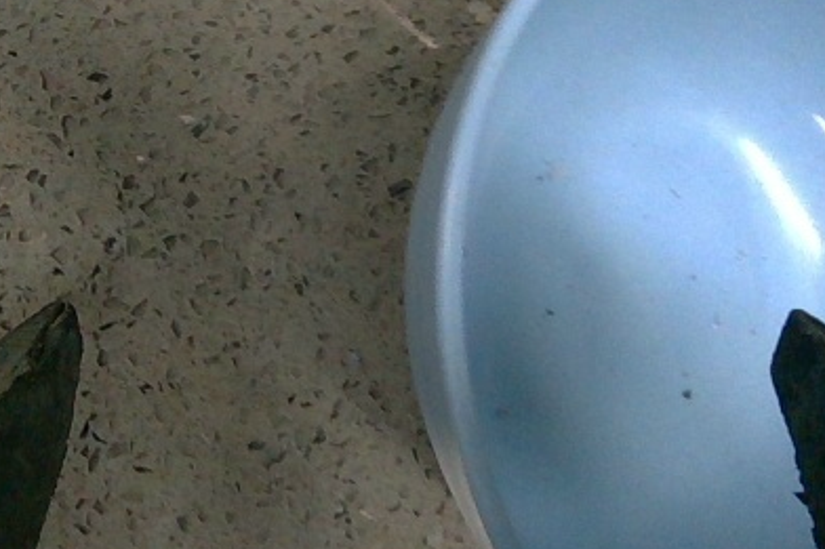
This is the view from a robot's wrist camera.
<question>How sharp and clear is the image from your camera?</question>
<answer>Slightly soft and grainy</answer>
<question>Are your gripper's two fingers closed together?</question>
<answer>No, the two fingers are spread wide apart.</answer>
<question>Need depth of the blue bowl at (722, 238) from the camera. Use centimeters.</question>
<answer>17.3</answer>
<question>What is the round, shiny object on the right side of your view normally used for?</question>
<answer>Holding food or other items</answer>
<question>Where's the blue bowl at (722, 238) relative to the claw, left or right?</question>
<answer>right</answer>
